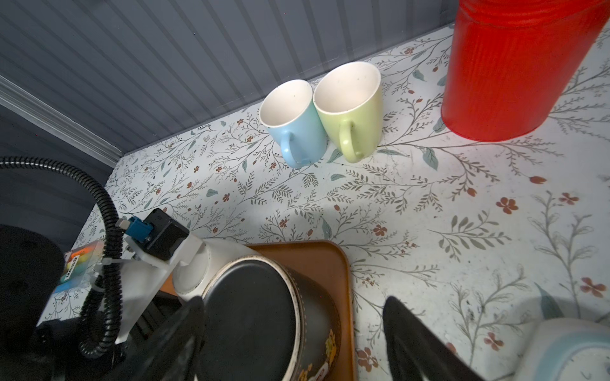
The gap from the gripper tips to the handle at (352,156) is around 18 cm.
